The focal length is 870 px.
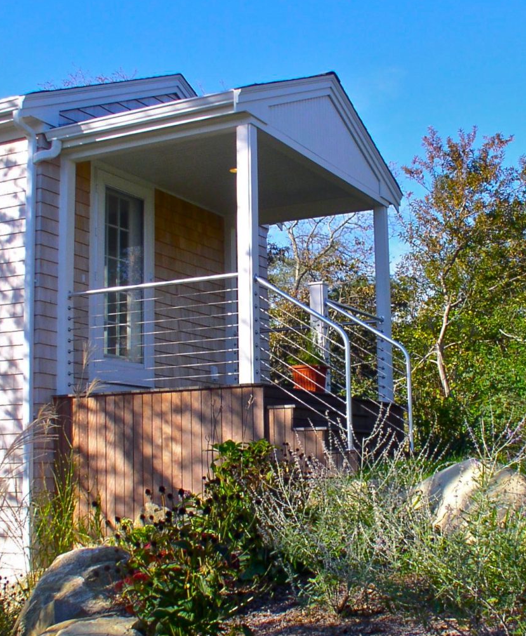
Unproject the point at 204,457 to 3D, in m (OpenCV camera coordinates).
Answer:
(-0.46, 1.10, 6.80)

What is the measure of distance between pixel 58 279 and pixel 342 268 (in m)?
15.6

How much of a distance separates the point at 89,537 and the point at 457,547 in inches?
159

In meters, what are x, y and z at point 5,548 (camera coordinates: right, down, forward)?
(-2.29, 2.05, 7.73)

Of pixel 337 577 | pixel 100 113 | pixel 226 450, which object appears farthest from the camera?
pixel 100 113

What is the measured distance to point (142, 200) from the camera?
9.25 m

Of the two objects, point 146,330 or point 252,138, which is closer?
point 252,138

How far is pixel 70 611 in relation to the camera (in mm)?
4539

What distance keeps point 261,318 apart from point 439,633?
4687mm

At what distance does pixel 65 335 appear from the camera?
25.8 ft

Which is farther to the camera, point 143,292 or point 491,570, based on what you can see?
point 143,292

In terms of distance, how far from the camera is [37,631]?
4.54 meters

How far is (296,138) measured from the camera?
8157 millimetres

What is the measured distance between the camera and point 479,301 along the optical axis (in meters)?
16.9

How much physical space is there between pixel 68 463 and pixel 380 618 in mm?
4324

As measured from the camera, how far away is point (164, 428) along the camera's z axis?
7.07 m

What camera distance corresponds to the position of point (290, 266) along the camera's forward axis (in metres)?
23.8

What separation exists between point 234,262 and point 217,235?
1.26 feet

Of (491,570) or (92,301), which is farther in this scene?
(92,301)

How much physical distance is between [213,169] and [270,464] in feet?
13.8

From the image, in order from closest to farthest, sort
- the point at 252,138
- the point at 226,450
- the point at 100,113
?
the point at 226,450, the point at 252,138, the point at 100,113

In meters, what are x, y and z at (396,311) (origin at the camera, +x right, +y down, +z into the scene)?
(3.01, -0.14, 19.32)

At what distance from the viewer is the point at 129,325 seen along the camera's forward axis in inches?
348
